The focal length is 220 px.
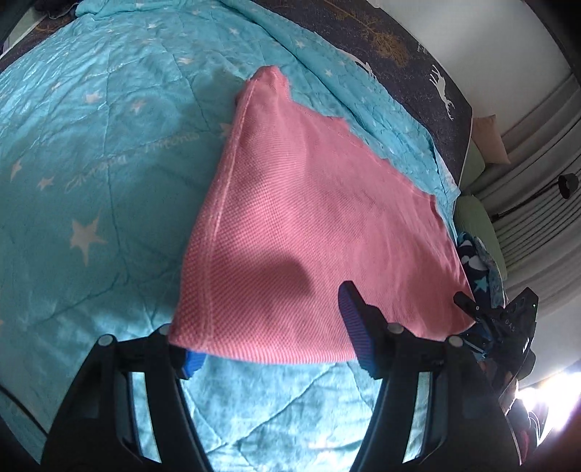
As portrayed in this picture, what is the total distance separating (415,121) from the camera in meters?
0.672

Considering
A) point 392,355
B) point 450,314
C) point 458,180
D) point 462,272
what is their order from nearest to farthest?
1. point 392,355
2. point 450,314
3. point 462,272
4. point 458,180

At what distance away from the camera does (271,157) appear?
0.459ft

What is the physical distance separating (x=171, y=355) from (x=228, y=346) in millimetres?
22

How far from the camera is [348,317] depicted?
9.3cm

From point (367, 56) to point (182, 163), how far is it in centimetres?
83.8

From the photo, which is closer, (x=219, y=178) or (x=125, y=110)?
(x=219, y=178)

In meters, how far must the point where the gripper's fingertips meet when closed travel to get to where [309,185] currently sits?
0.075

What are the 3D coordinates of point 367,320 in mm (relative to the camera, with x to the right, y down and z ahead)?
(35, 36, 80)

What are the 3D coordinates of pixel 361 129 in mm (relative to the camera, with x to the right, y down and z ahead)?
(203, -250, 497)

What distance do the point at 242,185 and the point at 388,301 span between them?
140mm

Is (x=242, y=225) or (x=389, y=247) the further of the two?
(x=389, y=247)

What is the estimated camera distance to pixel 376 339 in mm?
69

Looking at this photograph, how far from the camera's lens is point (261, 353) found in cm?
8.1

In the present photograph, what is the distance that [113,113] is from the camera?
146mm

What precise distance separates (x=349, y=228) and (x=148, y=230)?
5.44 inches

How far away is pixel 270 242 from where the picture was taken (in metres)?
0.114

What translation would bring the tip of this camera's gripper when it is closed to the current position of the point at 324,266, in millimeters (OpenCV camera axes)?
(26, -12, 2)

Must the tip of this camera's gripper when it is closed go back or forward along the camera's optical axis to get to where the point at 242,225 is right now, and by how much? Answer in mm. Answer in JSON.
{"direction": "back", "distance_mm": 24}

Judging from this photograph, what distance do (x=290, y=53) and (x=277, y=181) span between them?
0.533 m

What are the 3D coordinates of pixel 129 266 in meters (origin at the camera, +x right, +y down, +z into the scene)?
(-0.078, 0.019, 0.096)

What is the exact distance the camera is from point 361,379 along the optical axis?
0.121 m

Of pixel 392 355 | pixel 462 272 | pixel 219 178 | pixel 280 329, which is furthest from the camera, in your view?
pixel 462 272

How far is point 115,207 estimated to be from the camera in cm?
10.6

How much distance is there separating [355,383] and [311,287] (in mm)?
79

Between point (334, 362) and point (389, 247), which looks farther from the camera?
point (389, 247)

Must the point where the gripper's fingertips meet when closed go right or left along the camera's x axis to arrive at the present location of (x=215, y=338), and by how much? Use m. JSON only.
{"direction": "left", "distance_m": 0.024}
